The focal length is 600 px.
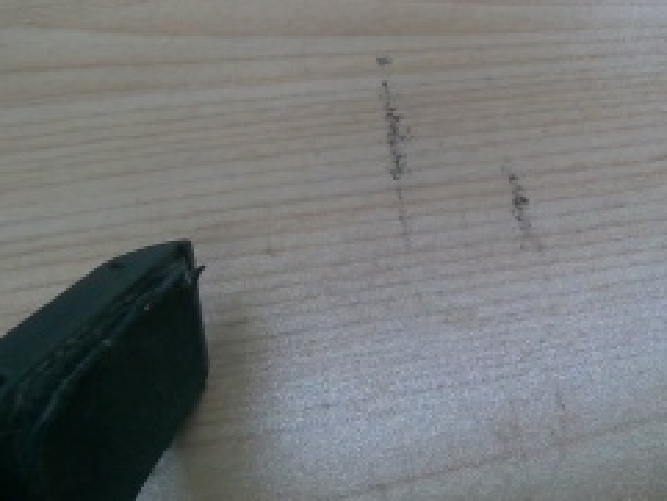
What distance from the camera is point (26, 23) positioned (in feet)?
0.474

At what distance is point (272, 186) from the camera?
116 millimetres

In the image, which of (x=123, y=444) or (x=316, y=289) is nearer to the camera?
(x=123, y=444)

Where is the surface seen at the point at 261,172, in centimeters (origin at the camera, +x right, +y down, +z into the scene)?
(-1.3, -1.5, 11.8)

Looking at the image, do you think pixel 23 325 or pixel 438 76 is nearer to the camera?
pixel 23 325

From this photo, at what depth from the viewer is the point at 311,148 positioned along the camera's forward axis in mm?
119

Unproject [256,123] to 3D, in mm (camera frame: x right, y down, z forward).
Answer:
(-15, -26, 123)

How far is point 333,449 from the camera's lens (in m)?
0.095

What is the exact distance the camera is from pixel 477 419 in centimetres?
9.2

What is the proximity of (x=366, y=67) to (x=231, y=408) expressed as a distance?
0.071 m

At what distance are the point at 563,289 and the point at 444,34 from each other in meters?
0.062

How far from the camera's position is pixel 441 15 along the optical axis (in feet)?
0.419

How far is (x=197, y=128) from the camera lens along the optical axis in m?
0.125

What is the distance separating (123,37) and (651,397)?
12.8 cm

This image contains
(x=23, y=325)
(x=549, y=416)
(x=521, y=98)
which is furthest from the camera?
(x=521, y=98)

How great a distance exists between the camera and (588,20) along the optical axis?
121 mm

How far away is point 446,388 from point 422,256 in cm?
2.4

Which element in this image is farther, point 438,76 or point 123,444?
point 438,76

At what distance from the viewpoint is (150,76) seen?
0.435 ft

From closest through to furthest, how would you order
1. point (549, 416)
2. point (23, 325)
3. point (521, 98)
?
1. point (23, 325)
2. point (549, 416)
3. point (521, 98)

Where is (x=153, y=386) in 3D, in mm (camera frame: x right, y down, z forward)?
(-21, 16, 78)

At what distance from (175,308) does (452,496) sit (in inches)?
1.89
